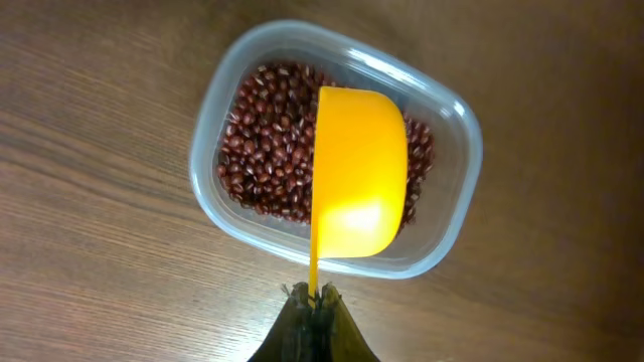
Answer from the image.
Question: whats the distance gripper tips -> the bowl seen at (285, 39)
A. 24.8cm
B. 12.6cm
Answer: B.

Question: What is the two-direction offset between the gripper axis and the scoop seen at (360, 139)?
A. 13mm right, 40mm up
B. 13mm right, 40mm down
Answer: A.

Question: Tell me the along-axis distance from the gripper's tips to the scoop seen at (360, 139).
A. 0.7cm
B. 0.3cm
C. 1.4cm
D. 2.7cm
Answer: D.

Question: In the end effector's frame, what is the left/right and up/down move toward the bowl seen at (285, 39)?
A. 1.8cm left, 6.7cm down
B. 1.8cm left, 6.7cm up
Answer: B.

